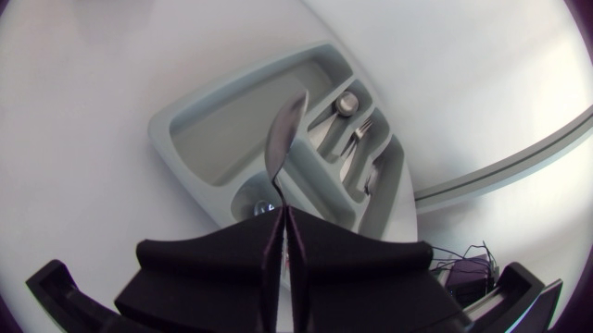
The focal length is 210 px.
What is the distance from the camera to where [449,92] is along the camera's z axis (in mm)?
497

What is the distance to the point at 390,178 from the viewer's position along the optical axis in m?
0.352

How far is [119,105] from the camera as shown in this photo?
0.491 feet

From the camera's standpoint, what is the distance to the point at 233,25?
0.948ft

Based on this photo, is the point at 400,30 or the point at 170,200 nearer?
the point at 170,200

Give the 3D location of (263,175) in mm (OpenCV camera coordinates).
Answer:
(-22, 18, 190)

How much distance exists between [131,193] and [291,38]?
39.1 cm

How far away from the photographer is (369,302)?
35 mm

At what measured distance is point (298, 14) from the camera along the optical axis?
0.463 meters

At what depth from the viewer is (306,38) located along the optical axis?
0.423 m

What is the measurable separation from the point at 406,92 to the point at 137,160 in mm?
698

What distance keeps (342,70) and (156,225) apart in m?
0.380

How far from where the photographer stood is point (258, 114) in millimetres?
256

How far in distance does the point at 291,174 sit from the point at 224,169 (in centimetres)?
7.6

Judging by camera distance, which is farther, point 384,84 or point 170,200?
point 384,84

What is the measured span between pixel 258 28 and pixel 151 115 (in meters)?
0.260

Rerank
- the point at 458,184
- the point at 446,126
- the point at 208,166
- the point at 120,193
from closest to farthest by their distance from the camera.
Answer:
1. the point at 120,193
2. the point at 208,166
3. the point at 458,184
4. the point at 446,126

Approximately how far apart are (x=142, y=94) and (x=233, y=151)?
115 mm

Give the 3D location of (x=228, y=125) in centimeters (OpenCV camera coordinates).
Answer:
(-6.5, -3.4, 22.3)

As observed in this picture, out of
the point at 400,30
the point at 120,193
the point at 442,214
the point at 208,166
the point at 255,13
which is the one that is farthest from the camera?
the point at 442,214

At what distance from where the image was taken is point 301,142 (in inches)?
8.72

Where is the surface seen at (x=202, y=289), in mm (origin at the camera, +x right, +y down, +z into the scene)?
(-20, 31, 38)

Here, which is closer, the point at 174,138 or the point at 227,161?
the point at 174,138
